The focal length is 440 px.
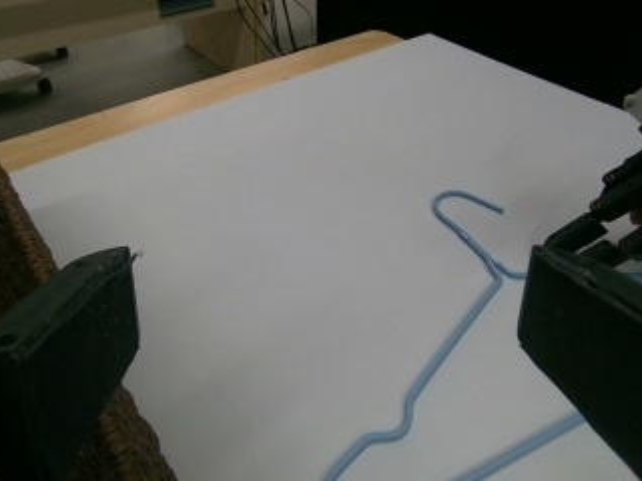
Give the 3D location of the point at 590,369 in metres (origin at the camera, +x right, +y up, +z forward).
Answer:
(0.046, -0.022, 0.079)

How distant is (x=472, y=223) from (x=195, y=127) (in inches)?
11.37

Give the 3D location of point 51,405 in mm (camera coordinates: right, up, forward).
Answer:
(-39, -24, 60)

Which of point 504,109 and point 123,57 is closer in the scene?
point 504,109

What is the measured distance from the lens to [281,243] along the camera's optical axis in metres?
0.342

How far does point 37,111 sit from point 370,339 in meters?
1.705

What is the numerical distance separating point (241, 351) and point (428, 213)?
0.202 m

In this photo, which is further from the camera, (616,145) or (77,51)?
(77,51)

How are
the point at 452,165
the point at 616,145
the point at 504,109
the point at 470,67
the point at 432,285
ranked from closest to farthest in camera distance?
1. the point at 432,285
2. the point at 452,165
3. the point at 616,145
4. the point at 504,109
5. the point at 470,67

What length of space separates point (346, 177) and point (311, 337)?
17.7 centimetres

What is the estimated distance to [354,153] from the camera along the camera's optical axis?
1.440 feet

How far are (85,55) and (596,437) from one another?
2.194m

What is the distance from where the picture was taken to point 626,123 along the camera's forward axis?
1.714ft

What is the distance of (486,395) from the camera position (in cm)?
26.9

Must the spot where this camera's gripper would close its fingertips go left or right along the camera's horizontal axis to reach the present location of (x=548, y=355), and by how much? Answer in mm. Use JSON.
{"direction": "right", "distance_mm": 45}

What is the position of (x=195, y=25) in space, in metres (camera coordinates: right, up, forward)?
(-0.549, 0.944, 1.857)

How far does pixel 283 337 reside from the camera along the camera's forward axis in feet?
0.926

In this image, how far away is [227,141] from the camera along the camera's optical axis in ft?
1.433

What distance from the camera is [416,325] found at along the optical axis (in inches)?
11.80

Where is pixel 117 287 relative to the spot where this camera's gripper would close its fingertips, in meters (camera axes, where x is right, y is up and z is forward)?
(-0.039, -0.002, -0.033)

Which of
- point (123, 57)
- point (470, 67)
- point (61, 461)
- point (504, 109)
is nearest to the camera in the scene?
point (61, 461)

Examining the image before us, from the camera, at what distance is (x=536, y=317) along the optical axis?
0.304ft

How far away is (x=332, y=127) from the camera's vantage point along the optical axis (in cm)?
47.0

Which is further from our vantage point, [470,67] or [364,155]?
[470,67]

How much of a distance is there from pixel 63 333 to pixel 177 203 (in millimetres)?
316

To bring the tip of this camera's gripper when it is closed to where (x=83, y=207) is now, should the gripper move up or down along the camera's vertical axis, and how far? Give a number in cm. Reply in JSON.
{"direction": "up", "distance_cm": 3.5}

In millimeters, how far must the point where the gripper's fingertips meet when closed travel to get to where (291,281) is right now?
205
